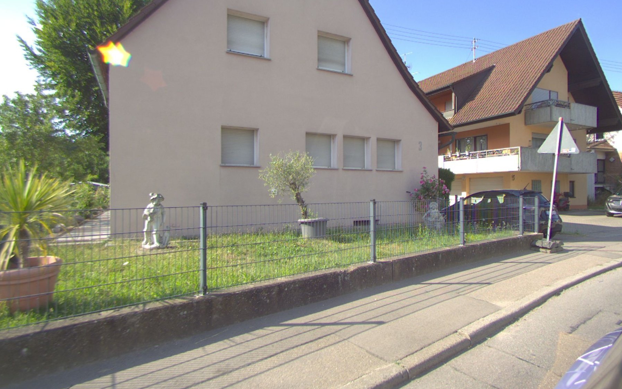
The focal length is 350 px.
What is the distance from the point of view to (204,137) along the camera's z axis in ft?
27.6

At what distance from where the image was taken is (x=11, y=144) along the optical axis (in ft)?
37.1

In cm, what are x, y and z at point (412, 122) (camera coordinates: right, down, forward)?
(337, -228, 1139)

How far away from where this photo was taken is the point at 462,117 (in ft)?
68.1

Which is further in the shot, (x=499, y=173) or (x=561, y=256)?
(x=499, y=173)

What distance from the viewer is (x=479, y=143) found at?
22.2 metres

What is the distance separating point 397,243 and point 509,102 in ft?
49.8

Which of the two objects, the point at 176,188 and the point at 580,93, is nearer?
the point at 176,188

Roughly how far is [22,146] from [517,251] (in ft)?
45.4

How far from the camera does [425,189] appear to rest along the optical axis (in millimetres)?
10891

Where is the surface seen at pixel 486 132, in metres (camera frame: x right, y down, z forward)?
(10.88, -3.74, 21.34)

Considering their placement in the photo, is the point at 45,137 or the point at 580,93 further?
the point at 580,93

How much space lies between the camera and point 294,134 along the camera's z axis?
950 cm

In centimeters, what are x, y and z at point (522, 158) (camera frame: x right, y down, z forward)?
(1084, -180, 1766)

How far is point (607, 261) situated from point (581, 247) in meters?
1.57

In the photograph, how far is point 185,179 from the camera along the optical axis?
828cm

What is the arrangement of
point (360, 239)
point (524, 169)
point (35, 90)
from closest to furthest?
point (360, 239) < point (35, 90) < point (524, 169)

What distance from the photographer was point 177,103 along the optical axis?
26.8ft

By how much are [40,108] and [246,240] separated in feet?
32.7

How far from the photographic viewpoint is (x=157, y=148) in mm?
7997

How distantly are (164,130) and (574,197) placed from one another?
2605cm

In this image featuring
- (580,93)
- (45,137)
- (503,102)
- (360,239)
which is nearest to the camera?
(360,239)

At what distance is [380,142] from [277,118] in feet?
12.1
